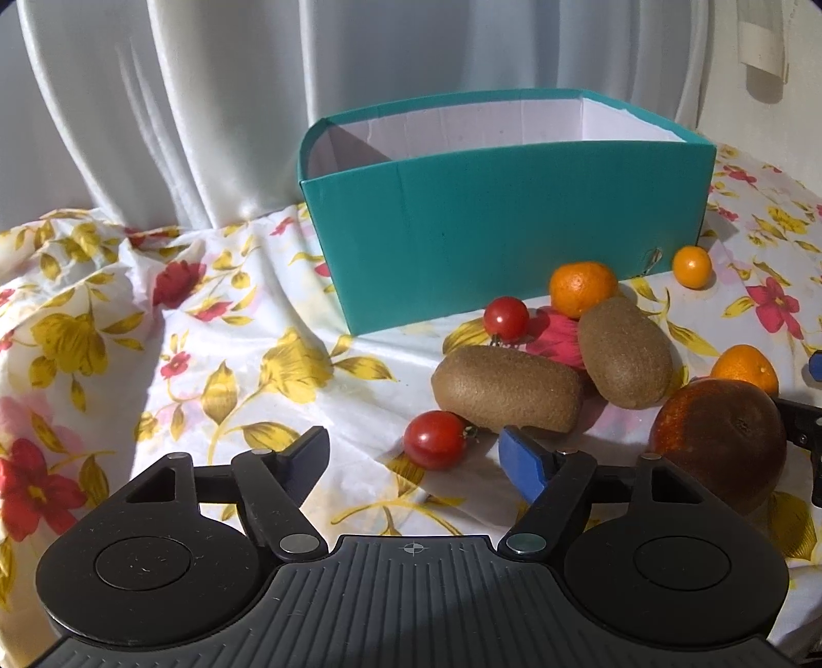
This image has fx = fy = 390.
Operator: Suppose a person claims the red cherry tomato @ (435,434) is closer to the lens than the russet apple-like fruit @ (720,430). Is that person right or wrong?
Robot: Wrong
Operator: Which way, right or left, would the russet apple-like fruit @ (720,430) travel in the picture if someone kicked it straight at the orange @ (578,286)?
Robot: Left
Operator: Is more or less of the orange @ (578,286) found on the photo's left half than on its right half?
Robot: Less
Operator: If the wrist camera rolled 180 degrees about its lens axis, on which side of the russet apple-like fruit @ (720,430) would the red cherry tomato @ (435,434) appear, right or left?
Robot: Right
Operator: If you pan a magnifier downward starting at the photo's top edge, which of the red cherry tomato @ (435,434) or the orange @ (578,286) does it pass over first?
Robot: The orange
